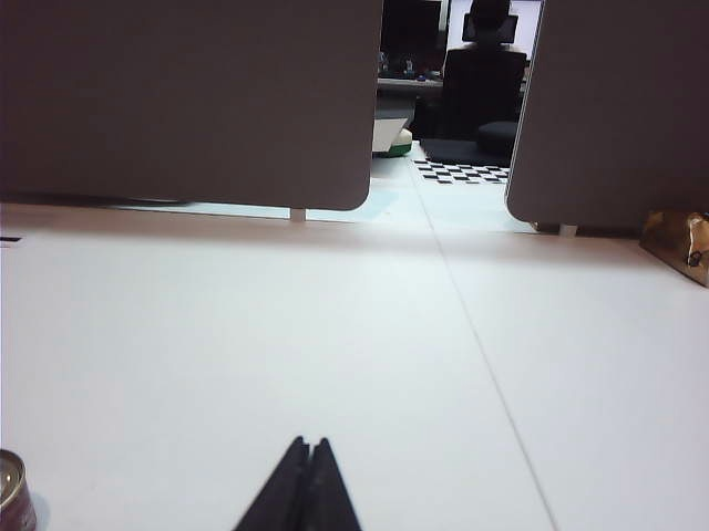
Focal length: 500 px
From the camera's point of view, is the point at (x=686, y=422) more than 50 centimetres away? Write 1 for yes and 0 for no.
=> 0
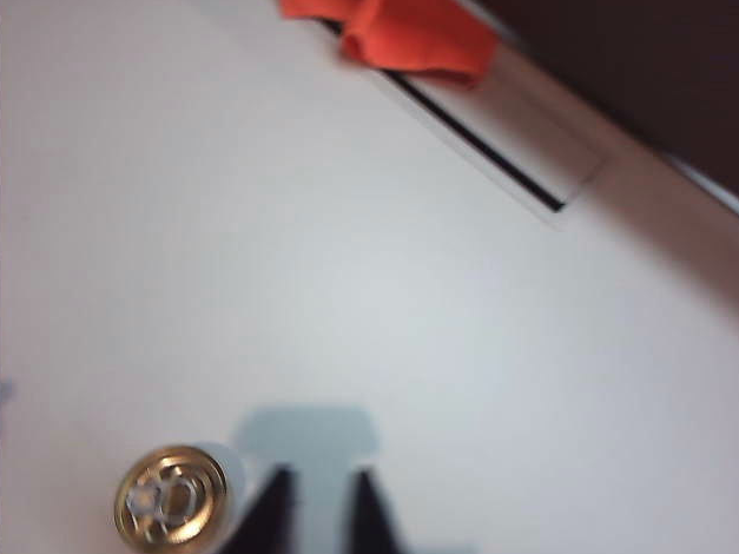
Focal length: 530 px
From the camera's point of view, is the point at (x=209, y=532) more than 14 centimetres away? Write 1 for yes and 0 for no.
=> 1
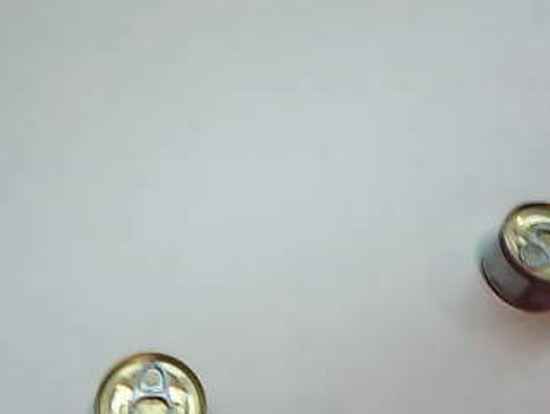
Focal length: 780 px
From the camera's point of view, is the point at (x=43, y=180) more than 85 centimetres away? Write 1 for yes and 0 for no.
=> 0
